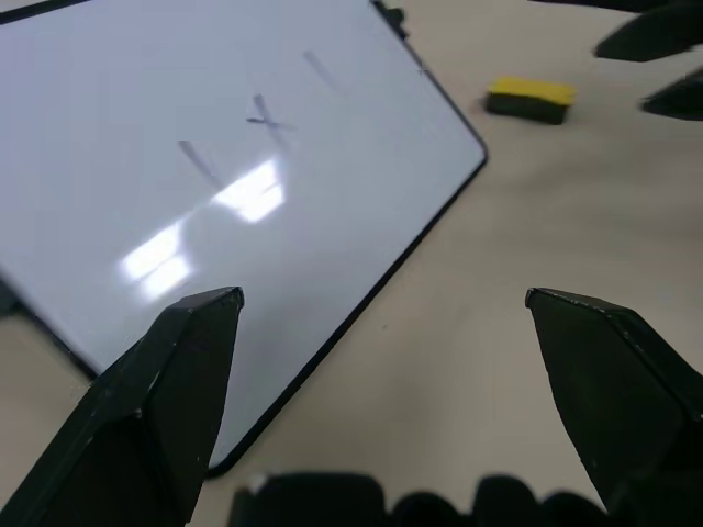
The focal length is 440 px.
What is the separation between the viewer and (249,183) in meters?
0.217

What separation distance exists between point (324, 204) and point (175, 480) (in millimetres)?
182

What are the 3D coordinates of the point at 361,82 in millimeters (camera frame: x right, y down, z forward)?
(7, -116, 273)

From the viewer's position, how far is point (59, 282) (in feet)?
0.541

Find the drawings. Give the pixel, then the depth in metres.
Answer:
[263, 119], 0.230 metres

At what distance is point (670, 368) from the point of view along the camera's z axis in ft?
0.209

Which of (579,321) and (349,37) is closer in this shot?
(579,321)

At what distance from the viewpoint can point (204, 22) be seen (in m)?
0.230

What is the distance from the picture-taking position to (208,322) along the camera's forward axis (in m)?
0.081

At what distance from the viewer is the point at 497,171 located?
0.300m

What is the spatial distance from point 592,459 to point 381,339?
13.9cm

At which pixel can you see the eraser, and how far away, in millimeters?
(531, 97), 336 millimeters

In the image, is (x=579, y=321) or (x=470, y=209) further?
(x=470, y=209)

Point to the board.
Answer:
(132, 164)

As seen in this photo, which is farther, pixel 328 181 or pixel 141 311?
pixel 328 181

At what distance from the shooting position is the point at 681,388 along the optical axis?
61 mm

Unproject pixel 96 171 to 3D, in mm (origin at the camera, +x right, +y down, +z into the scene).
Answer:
(-109, -40, 183)

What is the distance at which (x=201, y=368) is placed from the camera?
75 mm

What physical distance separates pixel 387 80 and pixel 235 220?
0.493ft
